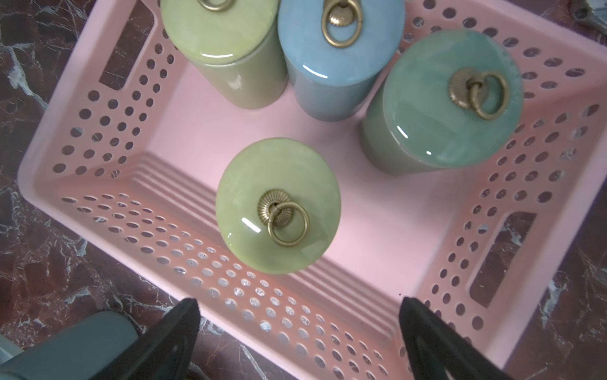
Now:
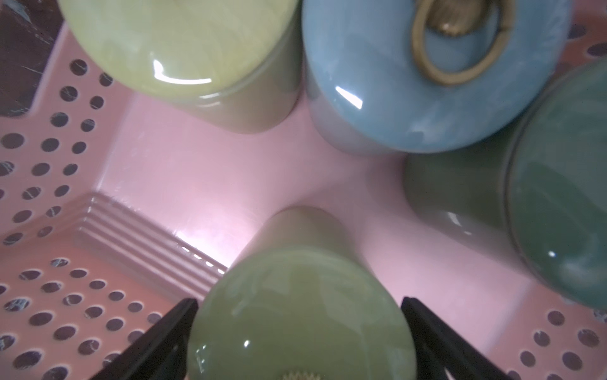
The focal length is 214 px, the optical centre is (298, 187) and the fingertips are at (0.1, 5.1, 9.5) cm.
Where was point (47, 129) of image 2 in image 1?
[129, 100]
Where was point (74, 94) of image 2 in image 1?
[145, 80]
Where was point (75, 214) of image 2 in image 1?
[133, 166]
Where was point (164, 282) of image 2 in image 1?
[190, 217]
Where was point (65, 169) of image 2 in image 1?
[133, 131]
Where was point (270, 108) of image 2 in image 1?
[265, 88]
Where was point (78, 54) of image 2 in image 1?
[152, 55]
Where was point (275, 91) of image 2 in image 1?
[268, 76]
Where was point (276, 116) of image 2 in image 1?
[270, 96]
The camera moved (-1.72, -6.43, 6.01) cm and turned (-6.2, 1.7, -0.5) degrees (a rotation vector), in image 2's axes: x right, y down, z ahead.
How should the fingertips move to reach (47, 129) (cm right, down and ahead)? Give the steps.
In image 1: (129, 100)
Lens distortion: small
Without the rotation = (129, 100) rotated by (6.2, -1.7, 0.5) degrees = (110, 67)
Disparity in x = 110 - 47 = 63 px
Pixels from centre = 110 - 298 = -188 px
Depth = (focal length * move right - pixels from centre * move ahead) / disparity = (214 * (-1.72) - (-188) * 6.01) / 63 = (-368.08 - (-1129.88)) / 63 = 761.8 / 63 = 12.1 cm
Right of the camera: about -14.3 cm
Down from the camera: about -3.1 cm
From the fingertips = (right, down, depth) - fingertips = (-14.3, -3.1, 12.1) - (0.1, 5.1, 9.5) = (-14.4, -8.2, 2.6) cm
Between the fingers? no
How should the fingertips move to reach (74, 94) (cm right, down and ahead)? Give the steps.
In image 1: (145, 80)
Lens distortion: small
Without the rotation = (145, 80) rotated by (6.2, -1.7, 0.5) degrees = (126, 45)
Disparity in x = 126 - 74 = 52 px
Pixels from centre = 126 - 298 = -172 px
Depth = (focal length * move right - pixels from centre * move ahead) / disparity = (214 * (-1.72) - (-172) * 6.01) / 52 = (-368.08 - (-1033.72)) / 52 = 665.64 / 52 = 12.8 cm
Right of the camera: about -13.5 cm
Down from the camera: about -5.1 cm
From the fingertips = (right, down, depth) - fingertips = (-13.5, -5.1, 12.8) - (0.1, 5.1, 9.5) = (-13.6, -10.2, 3.3) cm
Between the fingers? no
